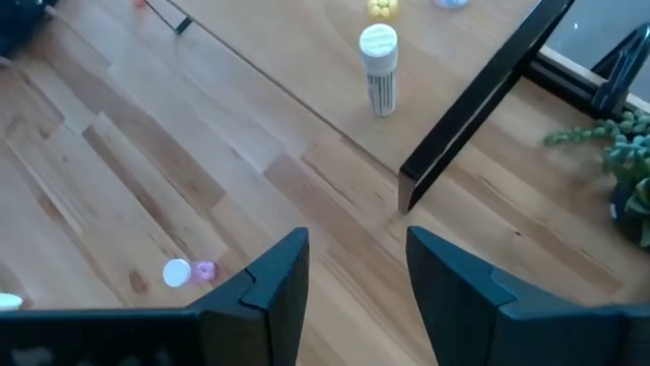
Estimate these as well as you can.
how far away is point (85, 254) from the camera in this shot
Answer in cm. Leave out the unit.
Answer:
41.3
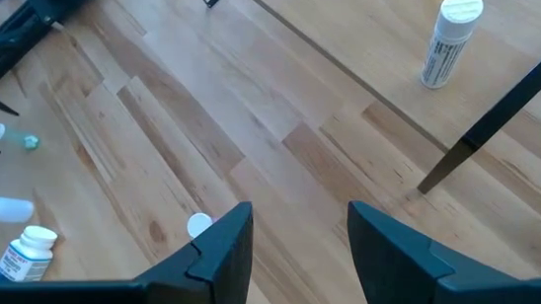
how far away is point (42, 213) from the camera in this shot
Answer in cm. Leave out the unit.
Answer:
47.2
